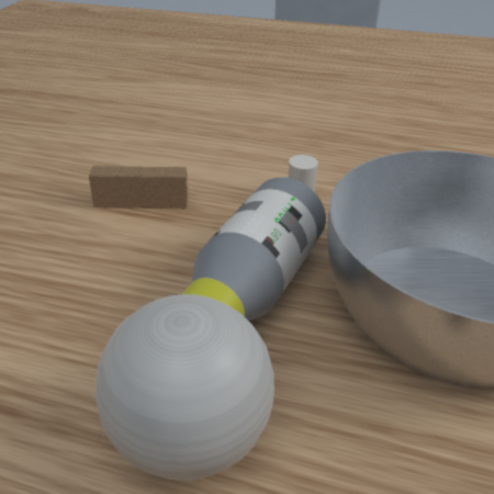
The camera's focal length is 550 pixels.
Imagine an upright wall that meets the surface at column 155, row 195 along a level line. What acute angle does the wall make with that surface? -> 0°.
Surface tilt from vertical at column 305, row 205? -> 50°.
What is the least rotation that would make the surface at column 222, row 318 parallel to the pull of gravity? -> 65°.
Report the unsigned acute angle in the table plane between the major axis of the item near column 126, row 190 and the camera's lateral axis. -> 1°.
